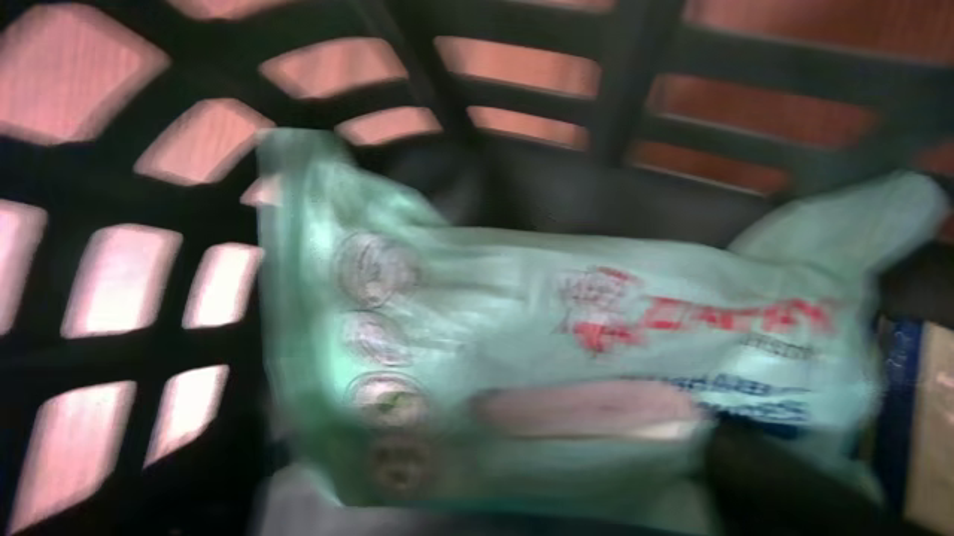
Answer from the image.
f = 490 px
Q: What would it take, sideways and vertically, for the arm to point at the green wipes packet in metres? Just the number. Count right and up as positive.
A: (0.006, 0.018)
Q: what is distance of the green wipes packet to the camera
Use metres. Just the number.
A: 0.088
